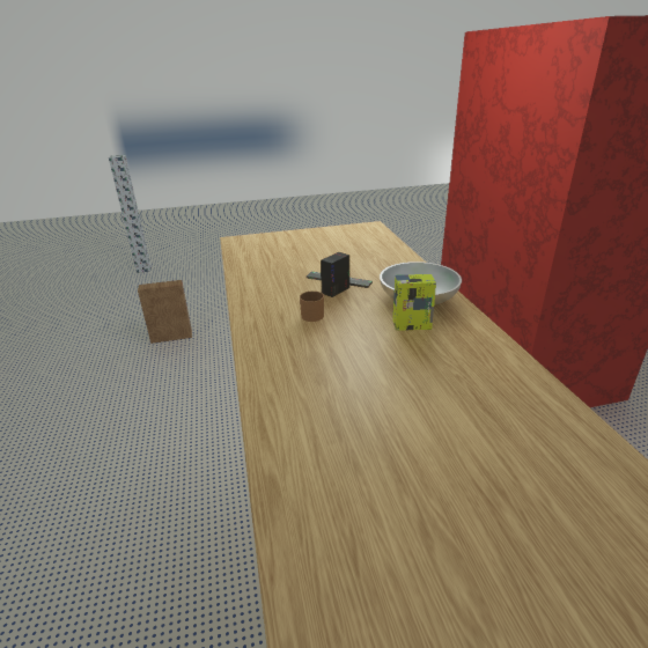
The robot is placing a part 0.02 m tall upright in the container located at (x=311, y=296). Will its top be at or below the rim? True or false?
true

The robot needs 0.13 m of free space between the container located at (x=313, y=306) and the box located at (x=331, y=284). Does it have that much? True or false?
false

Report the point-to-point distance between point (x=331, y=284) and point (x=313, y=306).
approx. 0.12 m

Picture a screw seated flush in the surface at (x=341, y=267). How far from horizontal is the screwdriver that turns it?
approx. 0°

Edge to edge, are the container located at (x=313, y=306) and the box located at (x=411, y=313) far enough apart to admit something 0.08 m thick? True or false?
true

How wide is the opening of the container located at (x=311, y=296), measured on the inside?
approx. 0.05 m

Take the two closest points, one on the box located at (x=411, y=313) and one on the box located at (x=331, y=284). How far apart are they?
approx. 0.16 m

